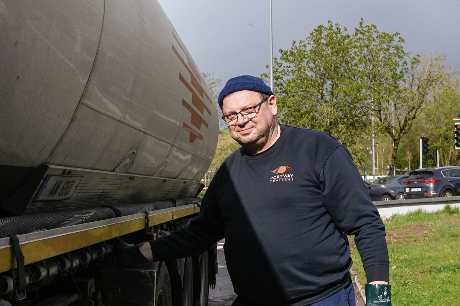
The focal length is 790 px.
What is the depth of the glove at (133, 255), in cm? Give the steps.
Edge pixels: (116, 261), (148, 261)
True size ≈ 13.1 cm
Size in the image = 148 − 116 = 32 px
Distance from the camera = focal length × true size / size in the image = 790 × 13.1 / 32 = 323.4 cm
